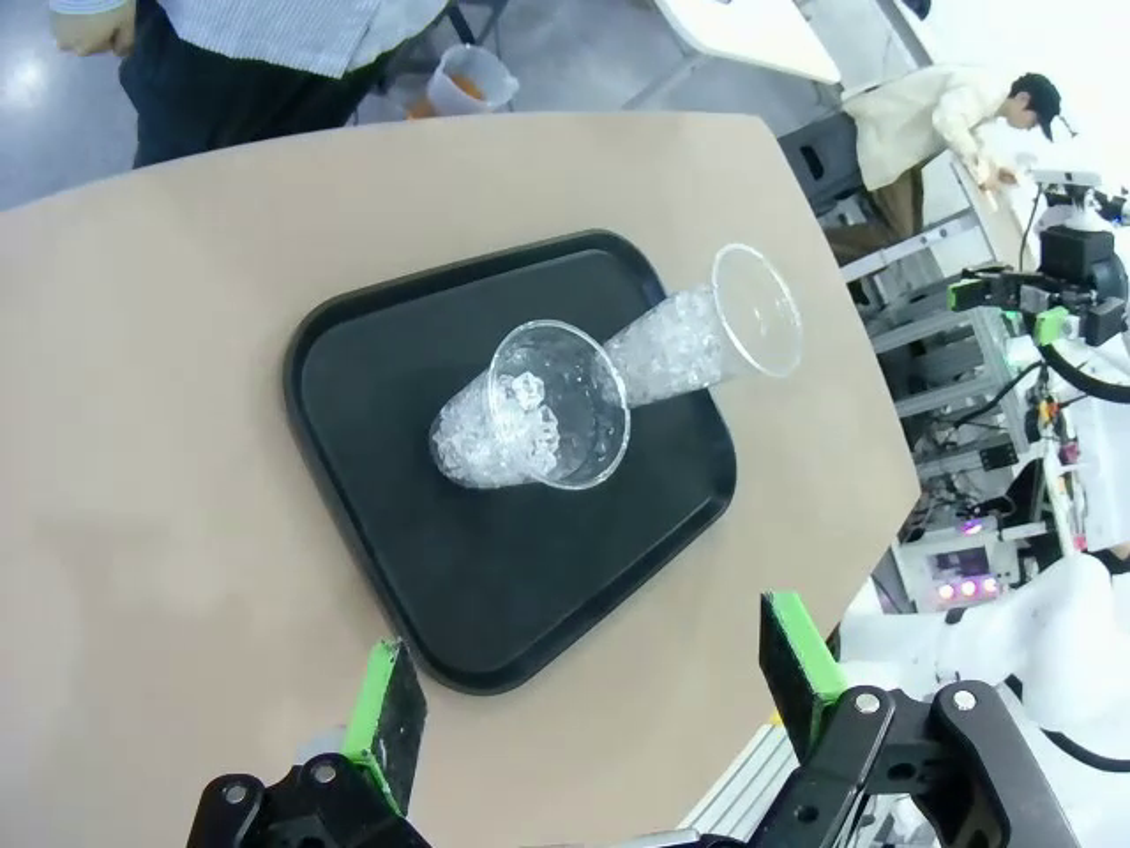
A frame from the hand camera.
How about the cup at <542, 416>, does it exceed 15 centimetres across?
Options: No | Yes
No
